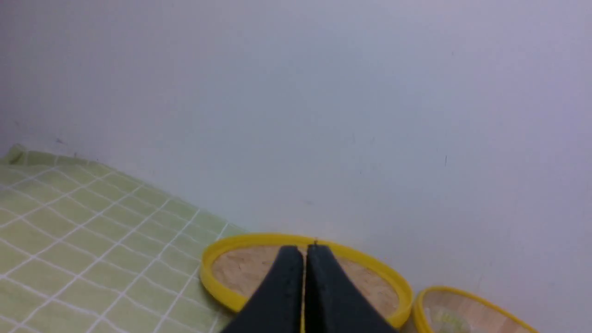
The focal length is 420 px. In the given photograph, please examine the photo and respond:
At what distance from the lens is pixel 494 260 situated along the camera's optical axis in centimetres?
61.5

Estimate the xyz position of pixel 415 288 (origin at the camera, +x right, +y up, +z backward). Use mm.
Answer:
(179, -179, -641)

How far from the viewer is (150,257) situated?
1.600ft

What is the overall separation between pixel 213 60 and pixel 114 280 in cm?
32.0

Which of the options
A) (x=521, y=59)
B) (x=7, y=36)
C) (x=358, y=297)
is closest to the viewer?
(x=358, y=297)

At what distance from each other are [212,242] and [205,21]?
11.94 inches

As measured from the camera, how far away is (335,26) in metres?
0.558

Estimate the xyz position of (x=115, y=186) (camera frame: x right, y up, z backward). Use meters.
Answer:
(-0.258, -0.021, -0.593)

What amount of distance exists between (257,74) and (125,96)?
0.202 metres

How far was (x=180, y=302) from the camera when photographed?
0.442 meters

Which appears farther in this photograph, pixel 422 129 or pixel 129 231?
pixel 422 129

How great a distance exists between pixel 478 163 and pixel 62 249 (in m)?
0.525

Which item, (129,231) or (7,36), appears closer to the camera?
(129,231)

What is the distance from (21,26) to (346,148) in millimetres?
504

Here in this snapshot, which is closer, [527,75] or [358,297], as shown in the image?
[358,297]

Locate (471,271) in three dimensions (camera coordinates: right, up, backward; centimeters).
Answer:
(25.7, -14.8, -62.3)

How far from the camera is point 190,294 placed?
0.461 metres

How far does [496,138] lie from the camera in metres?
0.572

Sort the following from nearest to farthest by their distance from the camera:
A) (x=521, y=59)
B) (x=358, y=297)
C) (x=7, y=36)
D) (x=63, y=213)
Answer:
(x=358, y=297), (x=63, y=213), (x=521, y=59), (x=7, y=36)

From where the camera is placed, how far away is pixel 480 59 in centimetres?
54.7

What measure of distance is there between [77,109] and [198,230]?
0.865ft

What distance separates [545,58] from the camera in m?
0.537

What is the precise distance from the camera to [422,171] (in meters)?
0.596
